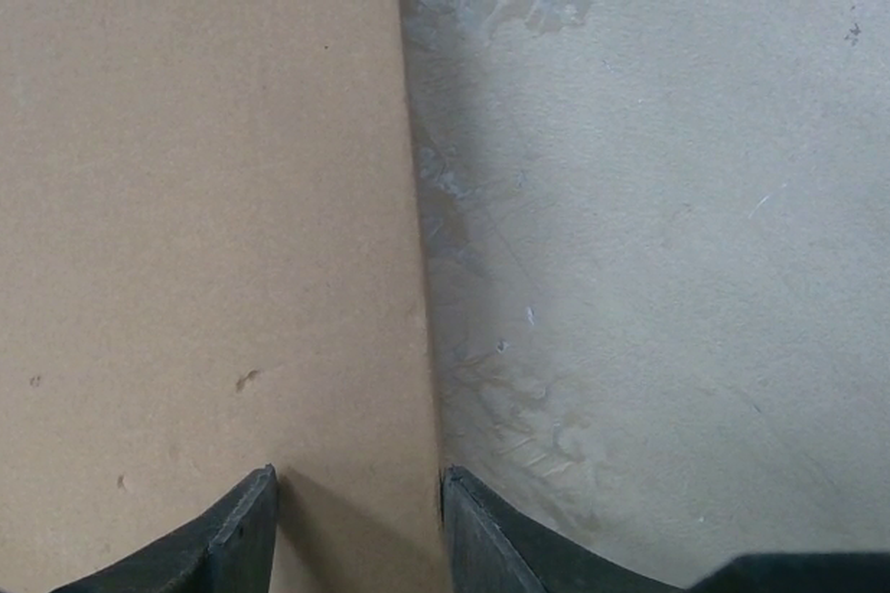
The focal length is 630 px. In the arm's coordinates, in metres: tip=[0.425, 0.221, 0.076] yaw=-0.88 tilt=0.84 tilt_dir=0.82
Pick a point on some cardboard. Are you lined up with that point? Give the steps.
Cardboard: pixel (100, 296)
Spot straight below the gripper: (361, 465)
Gap right in the picture ≈ -0.068 m
Gap up in the picture ≈ 0.042 m
Picture right, in the arm's axes = (cos(yaw), sin(yaw)) = (cos(-0.88), sin(-0.88)) = (0.637, -0.771)
Picture up, in the arm's axes = (-sin(yaw), cos(yaw)) = (0.771, 0.637)
Move = gap right × picture right + gap up × picture up = -0.068 × (0.637, -0.771) + 0.042 × (0.771, 0.637) = (-0.011, 0.079) m
New position = tip + move = (0.425, 0.221) + (-0.011, 0.079) = (0.414, 0.300) m
Distance to move = √((-0.011)² + 0.079²) = 0.080 m
Lined up (within 0.02 m)? 0.080 ≥ 0.02, so no
